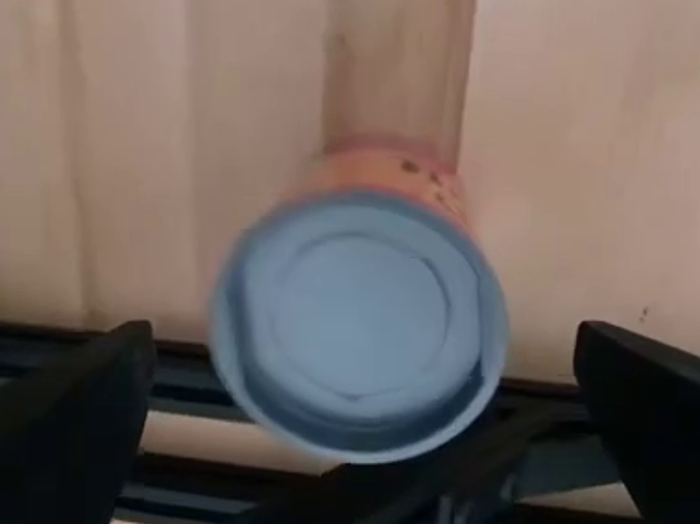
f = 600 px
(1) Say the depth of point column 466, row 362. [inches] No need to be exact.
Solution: 5 inches
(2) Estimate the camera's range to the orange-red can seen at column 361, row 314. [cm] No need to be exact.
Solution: 13 centimeters
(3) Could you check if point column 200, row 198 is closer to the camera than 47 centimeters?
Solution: yes
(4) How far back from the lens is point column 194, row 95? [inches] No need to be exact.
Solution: 8 inches
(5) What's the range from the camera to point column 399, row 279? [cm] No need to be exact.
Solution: 12 centimeters
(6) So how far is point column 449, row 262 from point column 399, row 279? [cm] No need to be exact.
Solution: 1 centimeter
